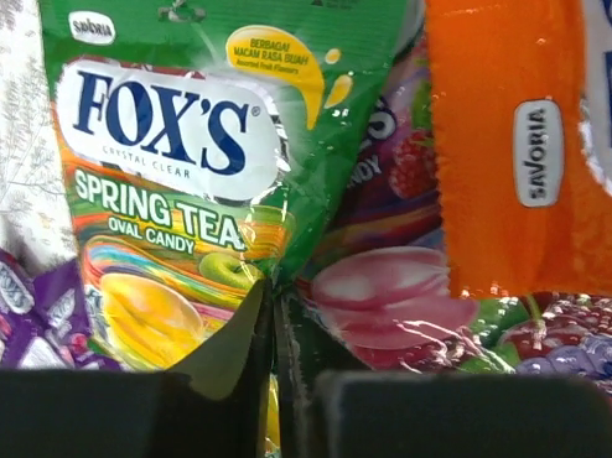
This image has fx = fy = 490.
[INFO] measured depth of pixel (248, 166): 13 cm.
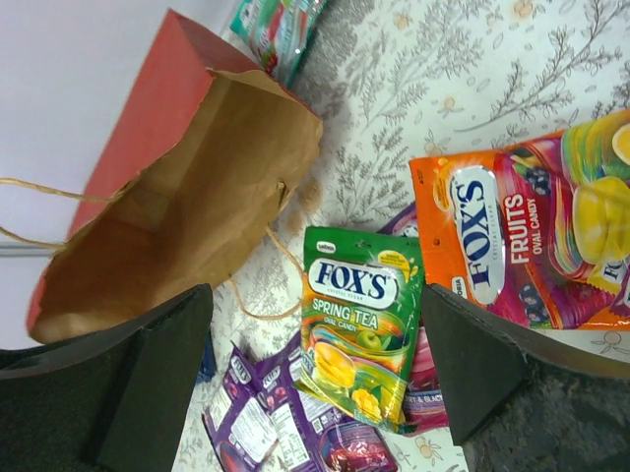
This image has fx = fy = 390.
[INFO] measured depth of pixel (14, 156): 69 cm.
